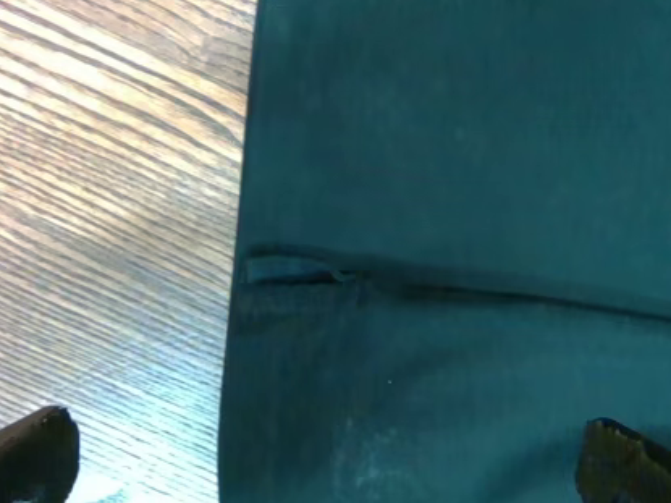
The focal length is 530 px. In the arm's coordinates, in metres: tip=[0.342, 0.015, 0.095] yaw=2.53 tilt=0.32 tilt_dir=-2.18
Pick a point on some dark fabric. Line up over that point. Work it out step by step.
Dark fabric: at (544, 235)
Spot straight below the gripper: (330, 304)
Offset right in the picture ~ 0.078 m
Offset up in the picture ~ 0.027 m
Picture right, in the arm's axes = (cos(yaw), sin(yaw)) = (cos(2.53), sin(2.53)) = (-0.819, 0.574)
Picture up, in the arm's axes = (-sin(yaw), cos(yaw)) = (-0.574, -0.819)
Move = offset right * picture right + offset up * picture up = 0.078 * (-0.819, 0.574) + 0.027 * (-0.574, -0.819) = (-0.079, 0.023) m
Goal = tip + move = (0.342, 0.015) + (-0.079, 0.023) = (0.263, 0.038) m
Distance to move = sqrt((-0.079)**2 + 0.023**2) = 0.082 m
Lined up before the move (within 0.02 m)? 0.082 >= 0.02, so no
